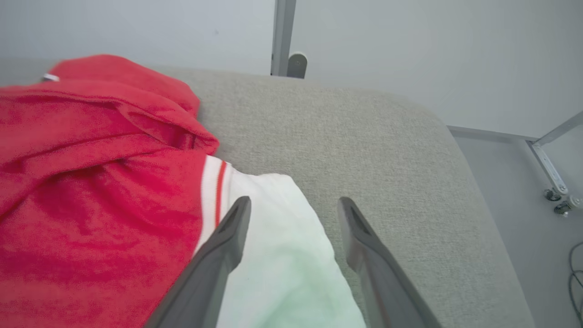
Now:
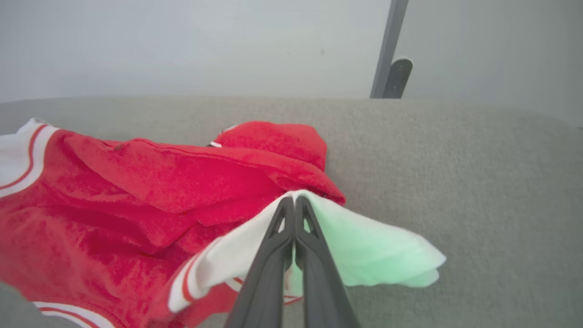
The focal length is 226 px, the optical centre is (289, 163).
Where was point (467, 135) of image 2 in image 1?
[337, 104]
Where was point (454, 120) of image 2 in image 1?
[327, 92]
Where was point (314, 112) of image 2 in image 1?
[196, 77]
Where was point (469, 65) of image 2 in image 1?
[352, 64]
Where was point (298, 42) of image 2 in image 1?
[191, 19]
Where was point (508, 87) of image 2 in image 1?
[384, 87]
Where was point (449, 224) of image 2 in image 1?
[314, 171]
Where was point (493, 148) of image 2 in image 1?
[356, 114]
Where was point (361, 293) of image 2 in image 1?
hidden
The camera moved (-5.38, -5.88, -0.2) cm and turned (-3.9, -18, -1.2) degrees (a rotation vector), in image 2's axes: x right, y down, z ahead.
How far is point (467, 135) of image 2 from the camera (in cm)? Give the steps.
Match in image 1: (337, 104)
Lens distortion: small
With the camera's turn undone = (337, 104) rotated by (3.9, 18, 1.2) degrees = (423, 80)
Shift in y = 80 - 135 = -55 px
Pixels from centre = 80 - 163 = -83 px
Depth = (focal length × move down - pixels from centre × move ahead) / shift = (226 × (-5.88) - (-83) × (-0.2)) / (-55) = (-1328.88 - 16.6) / (-55) = -1345.48 / (-55) = 24.5 cm
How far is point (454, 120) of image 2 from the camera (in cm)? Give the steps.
Match in image 1: (327, 92)
Lens distortion: small
With the camera's turn undone = (327, 92) rotated by (3.9, 18, 1.2) degrees = (411, 67)
Shift in y = 67 - 120 = -53 px
Pixels from centre = 67 - 163 = -96 px
Depth = (focal length × move down - pixels from centre × move ahead) / shift = (226 × (-5.88) - (-96) × (-0.2)) / (-53) = (-1328.88 - 19.2) / (-53) = -1348.08 / (-53) = 25.4 cm
